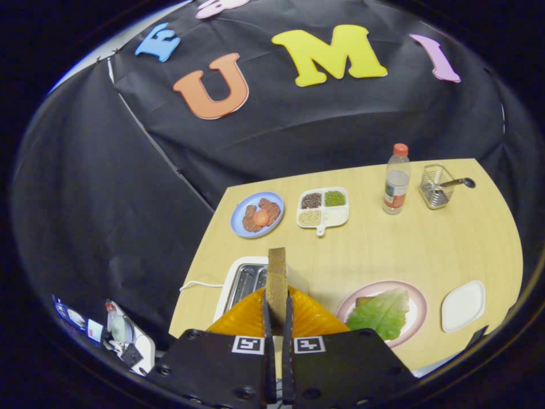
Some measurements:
(1) Which one is farther, camera-wise: the lettuce leaf or the bottle?
Solution: bottle
(2) I need to know which of the pink plate seen at (418,309) and the blue plate seen at (239,218) is farther from the camera.
Solution: blue plate
(3) How far is the divided dish from me, looking through this camera in cm? Digits only.
Solution: 52.1
(4) Where along the depth axis is the toaster, counting from the camera in cm? Digits only.
Solution: 32.1
(5) To pick up the divided dish, how wide is it across in cm? Digits only.
Solution: 16.1
